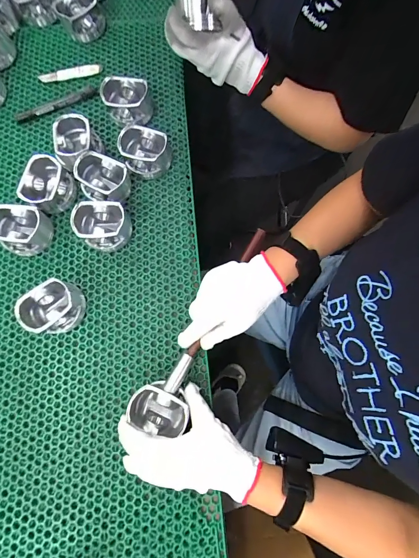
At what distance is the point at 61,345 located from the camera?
44.0cm

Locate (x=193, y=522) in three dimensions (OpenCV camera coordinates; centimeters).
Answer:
(-2.1, 31.2, 38.7)

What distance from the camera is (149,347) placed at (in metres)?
0.442

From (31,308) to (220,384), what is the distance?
2.143 ft

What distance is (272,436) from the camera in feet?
1.347

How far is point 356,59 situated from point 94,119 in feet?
1.427

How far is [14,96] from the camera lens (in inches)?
21.16

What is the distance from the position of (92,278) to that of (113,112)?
0.905ft

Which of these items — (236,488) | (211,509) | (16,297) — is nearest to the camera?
(236,488)

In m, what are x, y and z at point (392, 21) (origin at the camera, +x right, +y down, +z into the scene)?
(0.259, -0.364, 0.428)

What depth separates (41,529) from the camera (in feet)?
1.265

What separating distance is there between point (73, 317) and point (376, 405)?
1.254 ft

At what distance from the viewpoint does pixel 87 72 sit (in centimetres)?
54.2

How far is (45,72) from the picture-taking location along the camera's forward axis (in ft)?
1.796

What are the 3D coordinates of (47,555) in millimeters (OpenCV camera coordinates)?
(-202, 346, 379)

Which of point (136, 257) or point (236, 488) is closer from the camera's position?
point (236, 488)

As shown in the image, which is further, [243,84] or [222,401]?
[222,401]

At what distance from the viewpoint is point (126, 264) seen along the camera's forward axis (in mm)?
469

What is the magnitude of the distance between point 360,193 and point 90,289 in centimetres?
39.9

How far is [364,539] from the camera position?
1.040ft

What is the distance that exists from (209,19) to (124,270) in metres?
0.372

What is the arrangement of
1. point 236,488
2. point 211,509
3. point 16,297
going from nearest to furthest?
point 236,488
point 211,509
point 16,297

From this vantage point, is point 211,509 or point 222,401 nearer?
point 211,509
